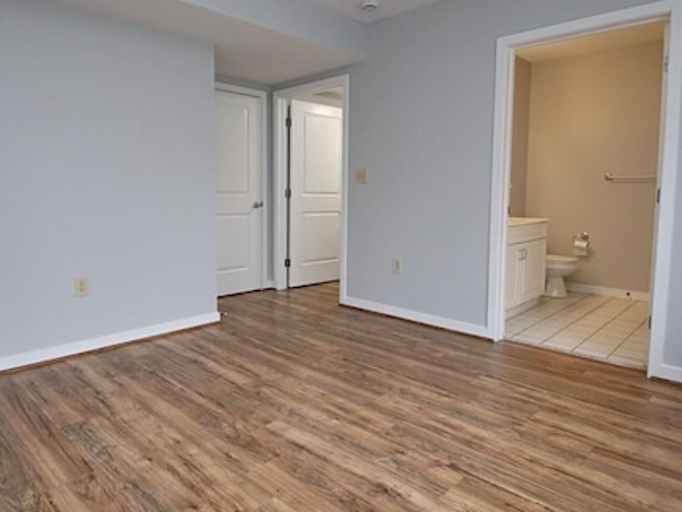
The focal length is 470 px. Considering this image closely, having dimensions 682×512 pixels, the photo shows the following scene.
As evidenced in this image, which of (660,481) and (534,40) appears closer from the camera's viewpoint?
(660,481)

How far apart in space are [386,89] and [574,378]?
2.50 m

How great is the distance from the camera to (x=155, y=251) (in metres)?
3.29

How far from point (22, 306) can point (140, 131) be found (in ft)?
4.32

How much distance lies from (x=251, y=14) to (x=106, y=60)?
0.97 m

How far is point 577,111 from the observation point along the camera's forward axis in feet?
16.3

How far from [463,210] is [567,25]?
1.30 meters

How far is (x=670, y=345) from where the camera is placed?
2.70m

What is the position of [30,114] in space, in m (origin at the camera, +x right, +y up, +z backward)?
(-1.79, 0.82, -2.61)

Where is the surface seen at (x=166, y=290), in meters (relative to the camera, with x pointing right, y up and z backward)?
(-1.27, -0.25, -3.38)

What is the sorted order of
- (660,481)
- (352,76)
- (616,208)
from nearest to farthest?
(660,481), (352,76), (616,208)

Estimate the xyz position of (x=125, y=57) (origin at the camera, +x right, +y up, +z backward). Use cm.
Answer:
(-142, 131, -298)

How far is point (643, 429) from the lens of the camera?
218 cm

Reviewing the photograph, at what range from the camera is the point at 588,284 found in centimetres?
506

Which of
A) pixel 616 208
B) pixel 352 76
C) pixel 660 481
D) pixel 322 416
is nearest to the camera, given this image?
pixel 660 481

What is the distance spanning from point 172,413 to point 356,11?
3109 mm

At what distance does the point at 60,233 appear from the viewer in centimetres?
280

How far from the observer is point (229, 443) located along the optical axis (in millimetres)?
1956

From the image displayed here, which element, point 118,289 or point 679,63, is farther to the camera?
point 118,289

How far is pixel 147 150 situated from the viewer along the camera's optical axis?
3169mm

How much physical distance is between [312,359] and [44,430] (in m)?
1.45

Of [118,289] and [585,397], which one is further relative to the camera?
[118,289]

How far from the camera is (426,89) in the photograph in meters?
3.56
